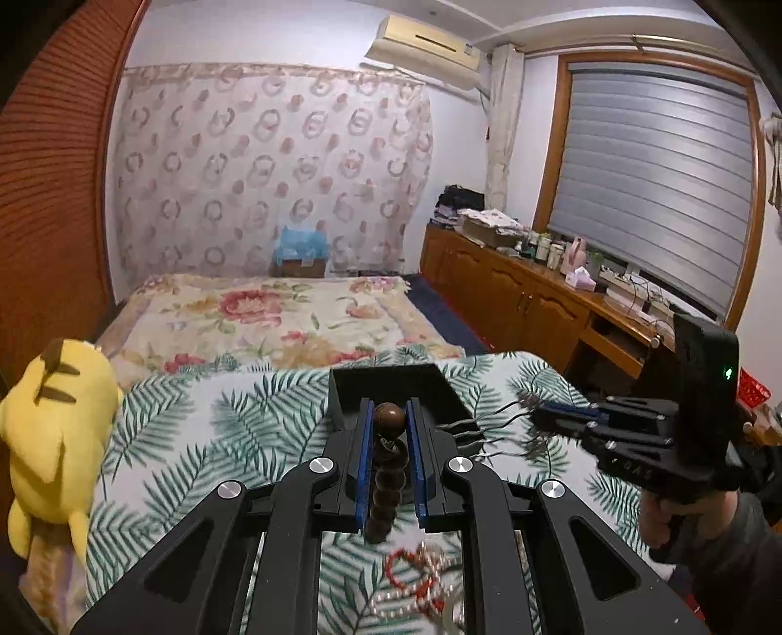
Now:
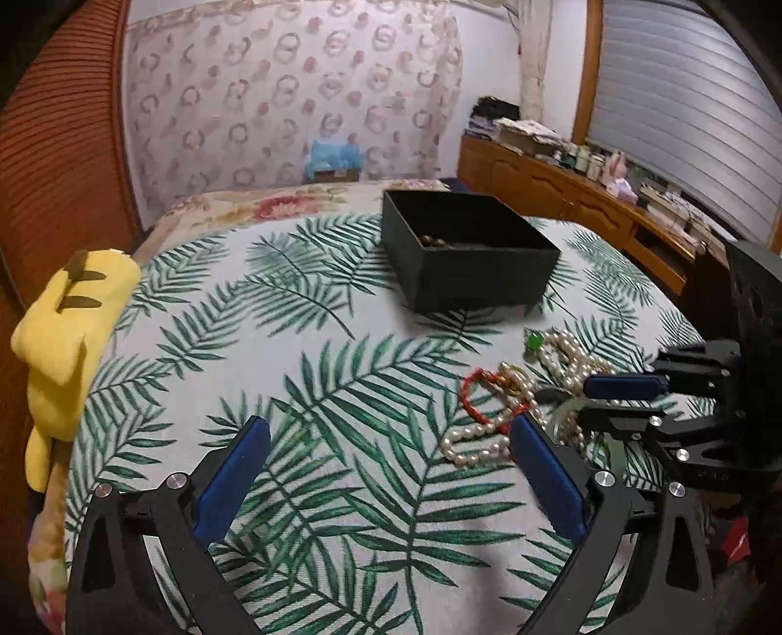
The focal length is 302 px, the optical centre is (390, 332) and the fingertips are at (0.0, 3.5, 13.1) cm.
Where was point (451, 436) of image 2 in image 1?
[376, 598]
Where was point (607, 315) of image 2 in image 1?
[535, 469]
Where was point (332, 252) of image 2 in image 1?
[285, 423]
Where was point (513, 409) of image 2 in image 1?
[424, 582]
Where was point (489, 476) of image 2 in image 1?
[403, 625]
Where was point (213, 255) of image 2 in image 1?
[181, 407]
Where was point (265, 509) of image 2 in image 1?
out of view
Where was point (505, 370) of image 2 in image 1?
[422, 550]
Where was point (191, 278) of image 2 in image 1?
[163, 432]
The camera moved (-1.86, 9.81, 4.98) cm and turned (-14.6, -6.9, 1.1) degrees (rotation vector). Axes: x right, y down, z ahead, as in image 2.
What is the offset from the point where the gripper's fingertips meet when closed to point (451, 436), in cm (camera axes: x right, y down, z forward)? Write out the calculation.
Same point in image 1: (376, 598)
Lens distortion: too large to triangulate
Estimated depth ≈ 15.8 cm
Right of the camera ≈ 3.4 cm
Down from the camera ≈ 5.7 cm
From the fingertips = (right, down, depth) - fingertips = (3.4, 5.7, 15.8) - (0.0, 3.5, 13.1) = (3.4, 2.2, 2.7) cm
Would closing now pinch that exact spot? no
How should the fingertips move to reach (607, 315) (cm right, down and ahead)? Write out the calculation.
Same point in image 1: (535, 469)
Lens distortion: too large to triangulate
Estimated depth ≈ 25.6 cm
Right of the camera ≈ 22.8 cm
Down from the camera ≈ -1.8 cm
From the fingertips = (right, down, depth) - fingertips = (22.8, -1.8, 25.6) - (0.0, 3.5, 13.1) = (22.8, -5.3, 12.5) cm
Would closing now pinch that exact spot? no
